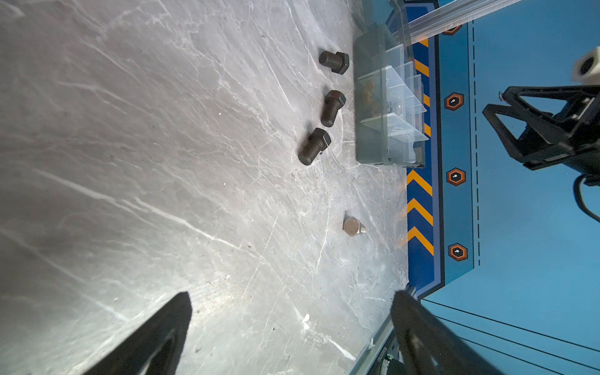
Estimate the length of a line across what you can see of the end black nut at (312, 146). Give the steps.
Physical span ≈ 4.3 cm
Edge pixels: (300, 160), (326, 132)
Span in the image = sqrt((326 - 300)^2 + (160 - 132)^2) = 38 px
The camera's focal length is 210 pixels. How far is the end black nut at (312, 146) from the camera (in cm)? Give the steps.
Distance from the camera = focal length * physical span / span in the image = 210 * 4.3 / 38 = 23.8 cm
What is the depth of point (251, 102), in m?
0.191
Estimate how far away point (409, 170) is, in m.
0.665
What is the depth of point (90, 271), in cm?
11.1
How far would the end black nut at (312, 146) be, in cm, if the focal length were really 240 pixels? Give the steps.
Distance from the camera = focal length * physical span / span in the image = 240 * 4.3 / 38 = 27.2 cm
